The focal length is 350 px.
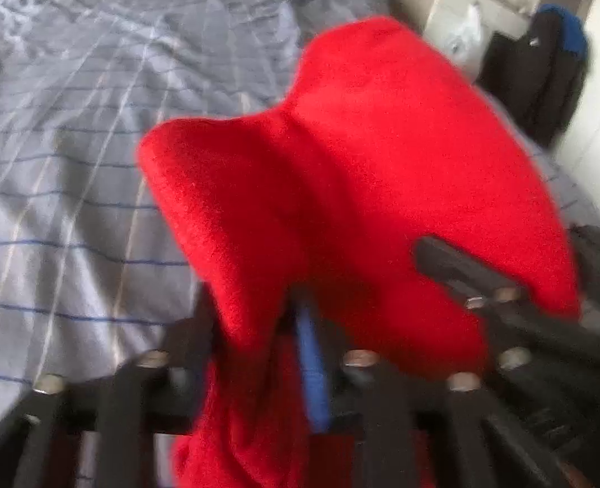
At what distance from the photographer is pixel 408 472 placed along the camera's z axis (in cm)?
4.9

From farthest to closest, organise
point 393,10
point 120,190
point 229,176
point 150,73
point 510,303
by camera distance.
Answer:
point 393,10 → point 150,73 → point 120,190 → point 229,176 → point 510,303

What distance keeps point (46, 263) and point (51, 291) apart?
0.90 inches

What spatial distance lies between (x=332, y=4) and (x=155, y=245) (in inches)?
40.63

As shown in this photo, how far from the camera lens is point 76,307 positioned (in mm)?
185

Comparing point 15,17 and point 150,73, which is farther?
point 15,17

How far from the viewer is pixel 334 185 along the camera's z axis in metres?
0.16

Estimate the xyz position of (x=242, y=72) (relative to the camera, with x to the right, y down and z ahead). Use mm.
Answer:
(-77, -241, 440)

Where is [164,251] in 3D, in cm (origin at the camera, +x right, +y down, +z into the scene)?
(-9.6, 0.6, 23.4)

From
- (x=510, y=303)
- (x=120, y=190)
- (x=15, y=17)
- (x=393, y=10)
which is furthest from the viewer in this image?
(x=393, y=10)

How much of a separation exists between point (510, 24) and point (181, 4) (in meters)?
1.60

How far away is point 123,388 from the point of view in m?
0.07

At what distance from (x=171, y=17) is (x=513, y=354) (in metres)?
0.76

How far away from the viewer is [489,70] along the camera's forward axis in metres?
1.46

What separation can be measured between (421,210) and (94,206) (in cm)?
23.4

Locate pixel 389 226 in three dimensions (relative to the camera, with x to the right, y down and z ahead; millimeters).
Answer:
(39, -7, 148)

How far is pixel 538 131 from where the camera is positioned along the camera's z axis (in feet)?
4.87

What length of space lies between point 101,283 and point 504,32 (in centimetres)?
194.0

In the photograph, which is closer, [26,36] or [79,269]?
[79,269]

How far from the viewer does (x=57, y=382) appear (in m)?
0.06

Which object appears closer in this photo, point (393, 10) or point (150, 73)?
point (150, 73)

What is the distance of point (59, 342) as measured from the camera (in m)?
0.17

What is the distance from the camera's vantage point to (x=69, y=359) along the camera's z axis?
166 mm
